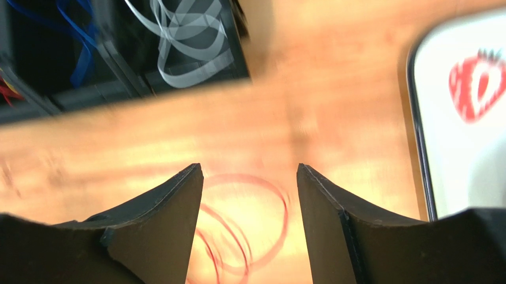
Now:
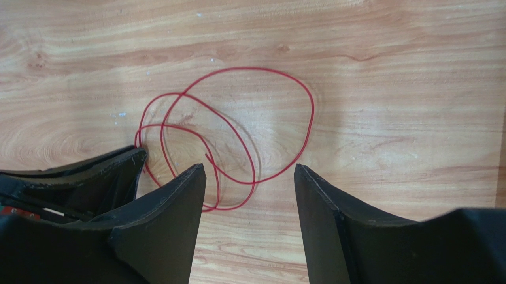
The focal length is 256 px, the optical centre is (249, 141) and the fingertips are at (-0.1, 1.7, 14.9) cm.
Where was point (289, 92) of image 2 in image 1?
[266, 193]
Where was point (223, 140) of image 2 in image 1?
[218, 233]
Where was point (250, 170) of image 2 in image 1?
[242, 258]
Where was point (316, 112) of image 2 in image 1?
[287, 206]
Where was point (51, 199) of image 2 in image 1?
out of view
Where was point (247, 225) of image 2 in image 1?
out of view
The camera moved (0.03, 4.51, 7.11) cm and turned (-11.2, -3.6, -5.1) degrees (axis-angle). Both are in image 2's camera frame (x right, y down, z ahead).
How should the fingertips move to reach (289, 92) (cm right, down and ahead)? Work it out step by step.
Match in image 1: (266, 193)
Lens distortion: small
Corrected for the turn = (266, 193) rotated by (11.2, 3.6, 5.1) degrees = (279, 144)
Parallax in y = 144 - 92 = 52 px
Pixels from centre = 144 - 141 = 3 px
Depth = (focal length * move down - pixels from centre * move ahead) / parallax = (256 * 4.51 - 3 * 7.11) / 52 = (1154.56 - 21.33) / 52 = 1133.23 / 52 = 21.8 cm
Right of the camera = (x - centre x) * depth / focal length = (289 - 249) * 21.8 / 256 = 3.4 cm
Down from the camera = (y - centre y) * depth / focal length = (92 - 141) * 21.8 / 256 = -4.2 cm
Offset = (right, down, depth) - fingertips = (3.4, -4.2, 21.8) - (-0.1, 1.7, 14.9) = (3.5, -5.9, 6.9) cm
Between the fingers? no
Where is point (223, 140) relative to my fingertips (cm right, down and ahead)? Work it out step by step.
Match in image 1: (218, 233)
Lens distortion: small
Corrected for the turn = (218, 233) rotated by (11.2, 3.6, 5.1) degrees = (230, 177)
Parallax in y = 177 - 140 = 37 px
Pixels from centre = 177 - 141 = 36 px
Depth = (focal length * move down - pixels from centre * move ahead) / parallax = (256 * 4.51 - 36 * 7.11) / 37 = (1154.56 - 255.96) / 37 = 898.6 / 37 = 24.3 cm
Right of the camera = (x - centre x) * depth / focal length = (223 - 249) * 24.3 / 256 = -2.5 cm
Down from the camera = (y - centre y) * depth / focal length = (140 - 141) * 24.3 / 256 = -0.1 cm
Offset = (right, down, depth) - fingertips = (-2.5, -0.1, 24.3) - (-0.1, 1.7, 14.9) = (-2.4, -1.8, 9.4) cm
Between the fingers? no
